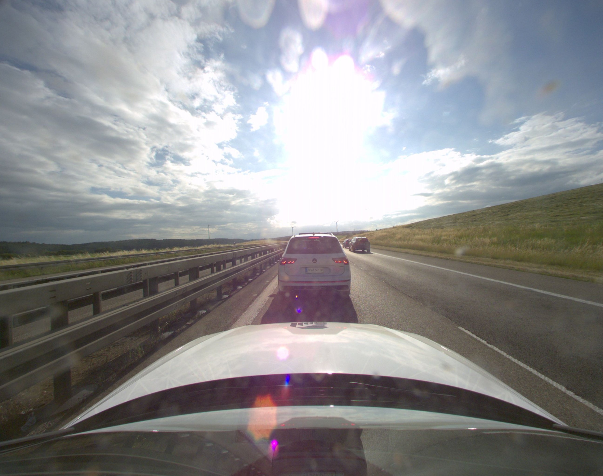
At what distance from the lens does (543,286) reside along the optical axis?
686 cm

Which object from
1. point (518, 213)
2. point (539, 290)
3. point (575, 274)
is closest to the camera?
point (539, 290)

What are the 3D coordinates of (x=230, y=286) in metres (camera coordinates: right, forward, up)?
(-2.73, 8.16, -1.78)

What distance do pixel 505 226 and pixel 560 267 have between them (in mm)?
29341

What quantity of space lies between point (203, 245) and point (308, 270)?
34612 millimetres

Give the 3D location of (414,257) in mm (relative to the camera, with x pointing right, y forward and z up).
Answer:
(8422, 17413, -1569)

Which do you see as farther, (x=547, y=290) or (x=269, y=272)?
(x=269, y=272)

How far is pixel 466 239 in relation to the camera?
29024 millimetres

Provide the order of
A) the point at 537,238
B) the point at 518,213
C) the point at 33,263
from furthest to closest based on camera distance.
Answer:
the point at 518,213, the point at 537,238, the point at 33,263

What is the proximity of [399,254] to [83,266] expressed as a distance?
24.9 metres

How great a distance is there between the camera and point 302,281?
16.7 feet

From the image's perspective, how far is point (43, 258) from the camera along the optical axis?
1386 cm

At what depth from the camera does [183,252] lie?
2856 cm

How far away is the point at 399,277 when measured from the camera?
27.9 ft

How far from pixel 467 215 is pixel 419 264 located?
226 ft

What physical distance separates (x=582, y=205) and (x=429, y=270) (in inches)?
1688

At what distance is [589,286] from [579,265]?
18.7 ft

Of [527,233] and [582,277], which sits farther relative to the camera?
[527,233]

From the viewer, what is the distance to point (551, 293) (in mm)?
5903

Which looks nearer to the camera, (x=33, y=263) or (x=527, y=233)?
(x=33, y=263)

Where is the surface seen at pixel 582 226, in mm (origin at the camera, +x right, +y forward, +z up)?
(25286, 20594, 872)

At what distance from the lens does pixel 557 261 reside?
11497mm

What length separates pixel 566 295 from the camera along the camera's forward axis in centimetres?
575
